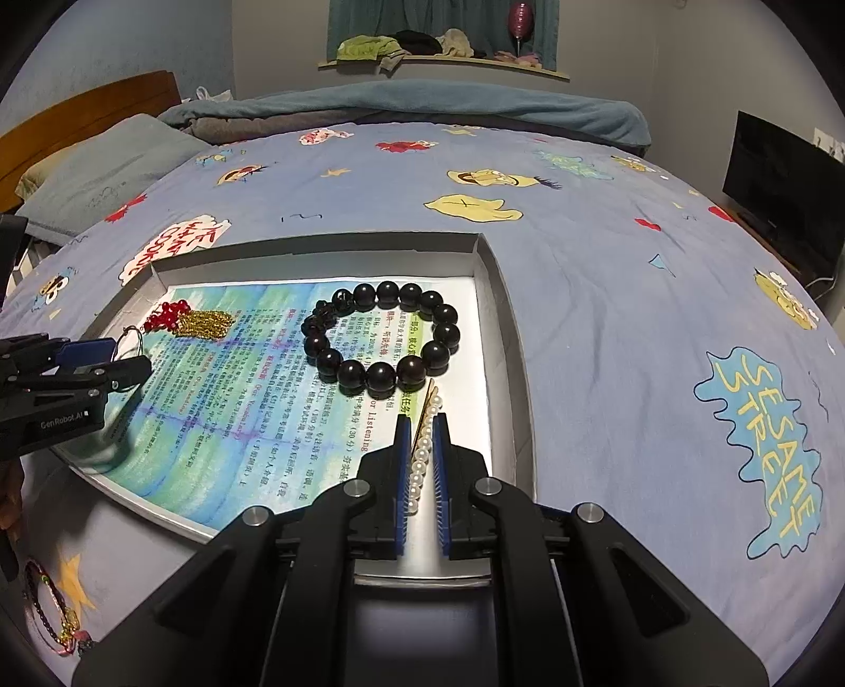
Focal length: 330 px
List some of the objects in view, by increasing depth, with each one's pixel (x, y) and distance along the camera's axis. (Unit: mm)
1. black bead bracelet: [381, 379]; 151 mm
2. red bead gold tassel: [178, 317]; 204 mm
3. gray shallow box: [437, 254]; 211 mm
4. blue blanket: [619, 122]; 723 mm

